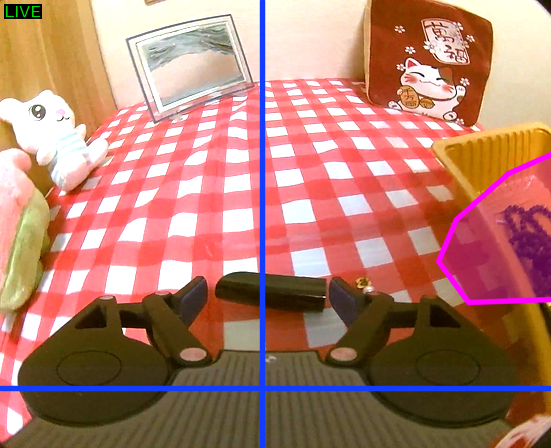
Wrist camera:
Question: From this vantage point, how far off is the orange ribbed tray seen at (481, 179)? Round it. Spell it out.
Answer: twenty-two centimetres

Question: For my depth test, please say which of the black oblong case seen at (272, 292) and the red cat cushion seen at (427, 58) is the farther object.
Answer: the red cat cushion

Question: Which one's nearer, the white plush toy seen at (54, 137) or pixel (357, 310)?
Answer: pixel (357, 310)

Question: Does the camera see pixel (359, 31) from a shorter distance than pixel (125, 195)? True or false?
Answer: false

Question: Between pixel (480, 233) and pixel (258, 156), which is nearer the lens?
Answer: pixel (480, 233)

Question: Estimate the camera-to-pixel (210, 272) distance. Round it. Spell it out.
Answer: twenty centimetres

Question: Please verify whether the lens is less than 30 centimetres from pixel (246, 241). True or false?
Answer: true

